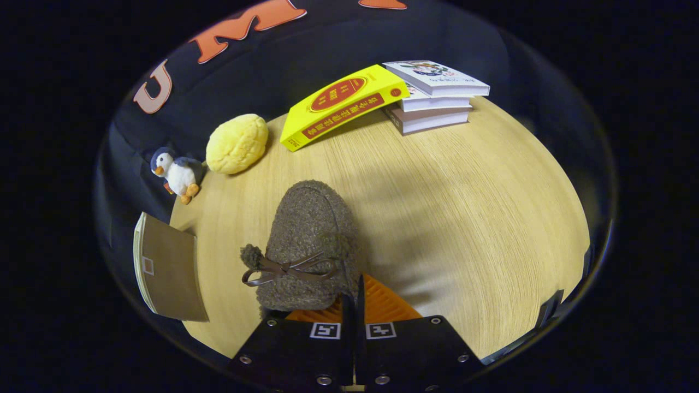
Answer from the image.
quick q: the shoe at (308, 245) under 0.074m from the cam? Answer: no
quick q: the tabletop at (464, 218) under 0.1m from the cam? Answer: no
quick q: pixel (357, 147) under 0.2m from the cam? Answer: no
quick q: pixel (458, 239) under 0.3m from the cam? Answer: yes
